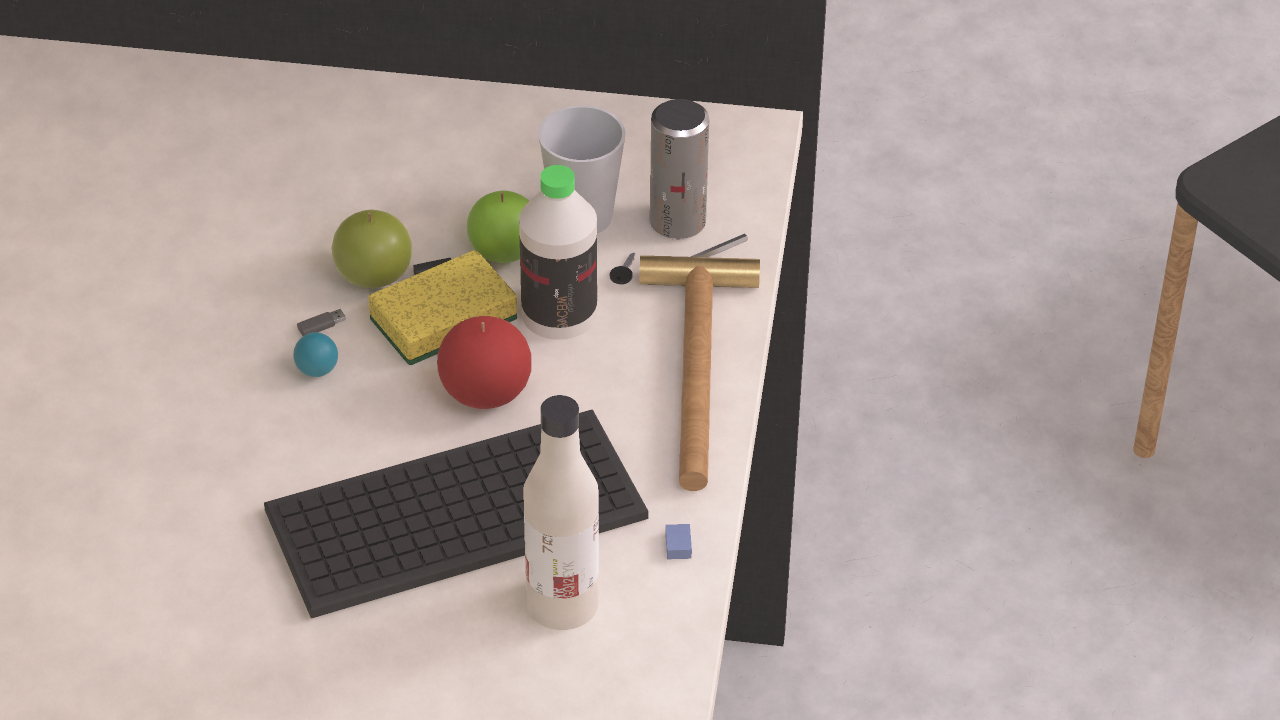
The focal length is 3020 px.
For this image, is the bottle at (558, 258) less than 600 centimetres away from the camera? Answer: yes
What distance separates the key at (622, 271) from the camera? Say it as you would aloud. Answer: two hundred eighty centimetres
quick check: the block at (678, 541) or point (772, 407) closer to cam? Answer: the block at (678, 541)
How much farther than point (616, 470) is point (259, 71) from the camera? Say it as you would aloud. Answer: forty centimetres
